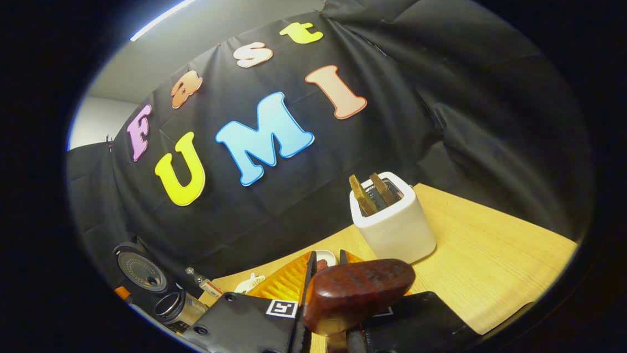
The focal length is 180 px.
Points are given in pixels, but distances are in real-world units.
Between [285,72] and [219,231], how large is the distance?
84.7cm

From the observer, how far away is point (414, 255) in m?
0.27

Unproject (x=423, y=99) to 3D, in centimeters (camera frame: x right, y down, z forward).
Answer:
(47.8, -39.3, 60.3)

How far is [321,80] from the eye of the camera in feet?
2.18

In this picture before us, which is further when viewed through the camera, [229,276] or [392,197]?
[229,276]

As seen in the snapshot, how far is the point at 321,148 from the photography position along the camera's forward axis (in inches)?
26.39

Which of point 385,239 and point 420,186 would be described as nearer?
point 385,239

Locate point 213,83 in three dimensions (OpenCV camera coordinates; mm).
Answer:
(-502, -510, 651)

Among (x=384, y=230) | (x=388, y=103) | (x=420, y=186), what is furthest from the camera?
(x=388, y=103)

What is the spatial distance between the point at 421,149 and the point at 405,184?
481 mm

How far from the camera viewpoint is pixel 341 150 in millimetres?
671

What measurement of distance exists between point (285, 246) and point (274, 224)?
0.402ft

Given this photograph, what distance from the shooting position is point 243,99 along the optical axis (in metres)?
0.66

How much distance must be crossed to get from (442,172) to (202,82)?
4.108 ft

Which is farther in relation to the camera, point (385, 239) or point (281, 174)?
point (281, 174)

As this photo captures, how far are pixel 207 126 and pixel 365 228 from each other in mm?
760

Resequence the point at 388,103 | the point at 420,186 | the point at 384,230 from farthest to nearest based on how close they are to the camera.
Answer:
the point at 388,103 > the point at 420,186 > the point at 384,230

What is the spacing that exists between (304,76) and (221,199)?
27.36 inches

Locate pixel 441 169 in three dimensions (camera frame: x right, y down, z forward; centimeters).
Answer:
(55.5, -3.8, 62.6)

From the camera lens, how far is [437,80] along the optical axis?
46.8 centimetres

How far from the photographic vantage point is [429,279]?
0.21m

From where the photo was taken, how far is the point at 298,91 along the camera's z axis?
2.189 ft

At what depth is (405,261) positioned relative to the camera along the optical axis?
27.6 centimetres
